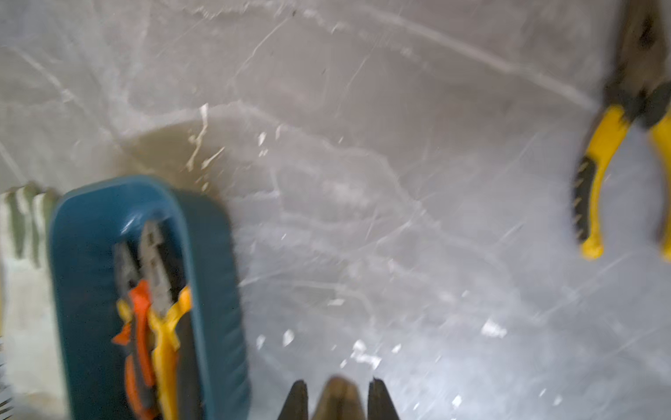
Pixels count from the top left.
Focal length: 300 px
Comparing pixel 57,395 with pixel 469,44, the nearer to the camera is pixel 469,44.
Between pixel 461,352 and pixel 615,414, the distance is 0.097 m.
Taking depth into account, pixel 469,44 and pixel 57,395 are 0.564 m apart.
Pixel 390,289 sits 0.233 m from the camera.
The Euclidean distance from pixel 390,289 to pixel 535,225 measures 0.109 m.
